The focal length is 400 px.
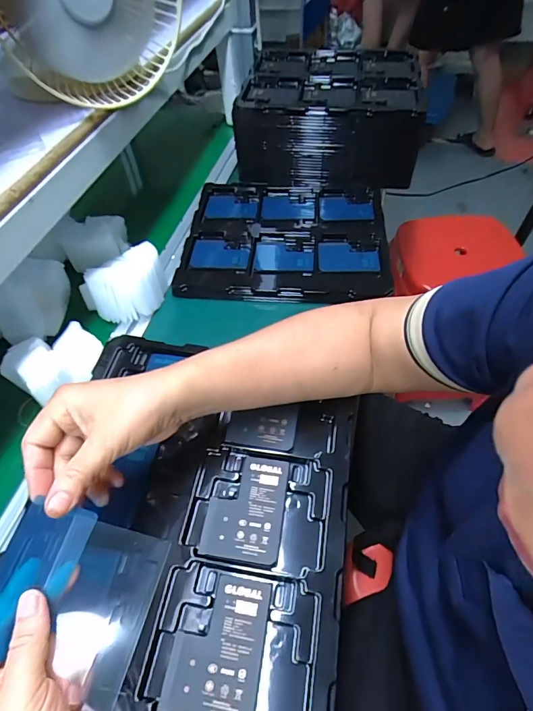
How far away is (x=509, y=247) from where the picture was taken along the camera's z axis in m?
1.174

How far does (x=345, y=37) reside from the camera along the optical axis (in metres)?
1.751

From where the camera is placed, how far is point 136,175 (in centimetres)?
106.7

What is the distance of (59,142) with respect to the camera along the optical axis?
0.419m

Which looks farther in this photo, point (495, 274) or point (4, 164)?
point (4, 164)

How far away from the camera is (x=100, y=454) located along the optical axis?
10.67 inches

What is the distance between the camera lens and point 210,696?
27.8 cm

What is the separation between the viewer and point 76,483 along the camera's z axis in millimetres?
263

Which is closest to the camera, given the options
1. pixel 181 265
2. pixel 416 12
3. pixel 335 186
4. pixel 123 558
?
pixel 123 558

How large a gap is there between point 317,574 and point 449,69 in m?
2.114

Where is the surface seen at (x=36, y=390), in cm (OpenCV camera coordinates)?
(-24.3, 3.7, 42.0)

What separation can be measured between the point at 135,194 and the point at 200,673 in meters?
1.132

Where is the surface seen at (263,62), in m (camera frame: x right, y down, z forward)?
(-0.006, -0.557, 0.756)

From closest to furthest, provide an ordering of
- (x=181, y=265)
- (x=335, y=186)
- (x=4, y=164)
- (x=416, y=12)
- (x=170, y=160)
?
(x=4, y=164) < (x=181, y=265) < (x=335, y=186) < (x=170, y=160) < (x=416, y=12)

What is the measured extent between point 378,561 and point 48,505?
0.509m

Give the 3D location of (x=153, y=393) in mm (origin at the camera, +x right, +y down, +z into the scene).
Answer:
(-84, 28, 295)

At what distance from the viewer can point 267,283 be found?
573 millimetres

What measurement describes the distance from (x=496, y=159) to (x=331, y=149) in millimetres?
1538

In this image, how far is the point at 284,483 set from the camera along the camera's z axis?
36.3 centimetres

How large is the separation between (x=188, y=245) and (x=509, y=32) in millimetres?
1515

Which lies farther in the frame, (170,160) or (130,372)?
(170,160)

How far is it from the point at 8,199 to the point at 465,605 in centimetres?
48.6

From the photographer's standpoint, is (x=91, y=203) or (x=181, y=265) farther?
(x=91, y=203)
